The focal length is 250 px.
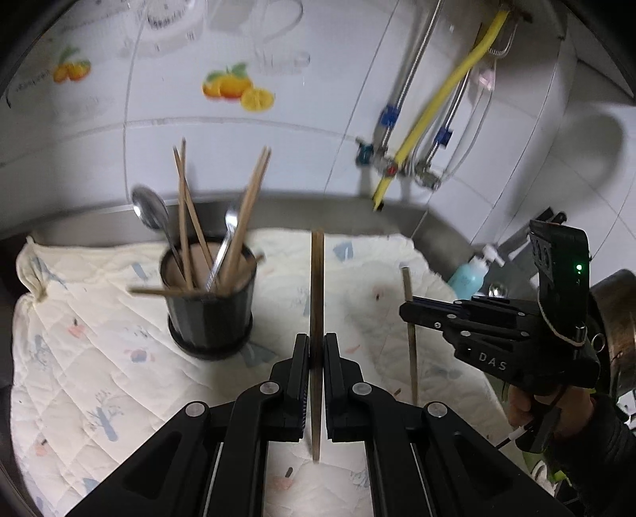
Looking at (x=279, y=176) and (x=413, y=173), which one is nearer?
(x=279, y=176)

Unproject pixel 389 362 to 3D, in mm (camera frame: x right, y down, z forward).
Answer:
(107, 129, 341)

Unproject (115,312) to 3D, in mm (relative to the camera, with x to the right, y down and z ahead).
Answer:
(-282, 51, 251)

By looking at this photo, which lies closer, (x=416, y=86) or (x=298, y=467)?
(x=298, y=467)

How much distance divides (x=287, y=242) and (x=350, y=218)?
14.2cm

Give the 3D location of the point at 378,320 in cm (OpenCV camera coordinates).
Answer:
(10.0, 7.4, 39.6)

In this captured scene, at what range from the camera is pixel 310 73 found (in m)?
0.255

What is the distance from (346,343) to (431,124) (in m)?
0.426

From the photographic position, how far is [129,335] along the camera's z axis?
0.790 ft

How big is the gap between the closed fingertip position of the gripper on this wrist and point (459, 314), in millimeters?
129

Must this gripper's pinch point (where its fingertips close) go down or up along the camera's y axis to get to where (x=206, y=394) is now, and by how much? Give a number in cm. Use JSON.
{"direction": "down", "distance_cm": 10.0}

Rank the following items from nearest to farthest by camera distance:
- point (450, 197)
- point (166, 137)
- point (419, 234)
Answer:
point (166, 137)
point (450, 197)
point (419, 234)

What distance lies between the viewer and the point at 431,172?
0.422 meters

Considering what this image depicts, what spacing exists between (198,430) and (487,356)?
149mm

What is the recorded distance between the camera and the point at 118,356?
21.6 cm

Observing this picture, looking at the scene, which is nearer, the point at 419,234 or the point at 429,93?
the point at 429,93

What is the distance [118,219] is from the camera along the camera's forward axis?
0.815ft

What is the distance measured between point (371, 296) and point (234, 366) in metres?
0.264

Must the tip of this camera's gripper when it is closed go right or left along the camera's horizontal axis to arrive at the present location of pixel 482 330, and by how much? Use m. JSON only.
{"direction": "right", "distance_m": 0.113}

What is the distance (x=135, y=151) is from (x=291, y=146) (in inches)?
9.11

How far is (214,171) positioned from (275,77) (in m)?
0.159

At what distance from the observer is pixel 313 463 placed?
211 millimetres

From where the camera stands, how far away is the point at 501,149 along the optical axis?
374 millimetres

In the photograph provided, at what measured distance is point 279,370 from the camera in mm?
97

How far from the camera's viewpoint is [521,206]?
52.2 centimetres

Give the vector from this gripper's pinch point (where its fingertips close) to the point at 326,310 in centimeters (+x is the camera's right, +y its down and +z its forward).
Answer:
(1.4, 1.9, 24.9)

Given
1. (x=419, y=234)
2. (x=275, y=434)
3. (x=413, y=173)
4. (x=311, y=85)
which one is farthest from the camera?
(x=419, y=234)
